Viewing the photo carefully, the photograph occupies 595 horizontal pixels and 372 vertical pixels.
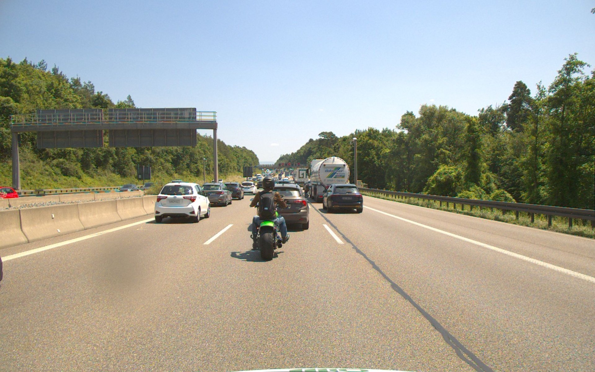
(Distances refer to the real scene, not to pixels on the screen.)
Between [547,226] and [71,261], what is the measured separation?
53.5ft

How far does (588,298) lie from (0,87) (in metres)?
77.6

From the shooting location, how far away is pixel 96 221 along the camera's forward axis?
1700 cm

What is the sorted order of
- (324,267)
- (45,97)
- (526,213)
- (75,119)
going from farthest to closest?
(45,97) → (75,119) → (526,213) → (324,267)

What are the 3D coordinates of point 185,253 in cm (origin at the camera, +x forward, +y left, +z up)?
(1113, 260, -149)

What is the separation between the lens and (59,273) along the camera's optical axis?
28.1 feet

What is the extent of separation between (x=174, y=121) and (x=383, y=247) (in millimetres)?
45169

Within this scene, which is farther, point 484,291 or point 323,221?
point 323,221

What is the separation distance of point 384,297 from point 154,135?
51.7 metres

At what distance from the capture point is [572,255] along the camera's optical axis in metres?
11.0

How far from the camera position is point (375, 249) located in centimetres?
1194

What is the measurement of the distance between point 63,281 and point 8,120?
226 ft

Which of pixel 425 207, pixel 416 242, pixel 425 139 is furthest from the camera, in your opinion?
pixel 425 139

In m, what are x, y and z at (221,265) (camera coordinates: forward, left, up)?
(9.40, 1.52, -1.47)

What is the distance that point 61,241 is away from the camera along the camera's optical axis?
1319 centimetres

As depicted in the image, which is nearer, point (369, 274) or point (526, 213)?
point (369, 274)

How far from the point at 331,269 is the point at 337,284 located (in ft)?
4.57

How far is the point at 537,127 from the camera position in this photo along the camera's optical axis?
134 feet

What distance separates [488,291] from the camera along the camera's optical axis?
7262 millimetres

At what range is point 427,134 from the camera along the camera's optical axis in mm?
74770

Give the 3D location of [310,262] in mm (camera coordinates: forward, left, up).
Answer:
(9972, -161, -1501)

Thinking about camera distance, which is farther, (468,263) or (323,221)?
(323,221)

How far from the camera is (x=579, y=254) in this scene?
1129 centimetres
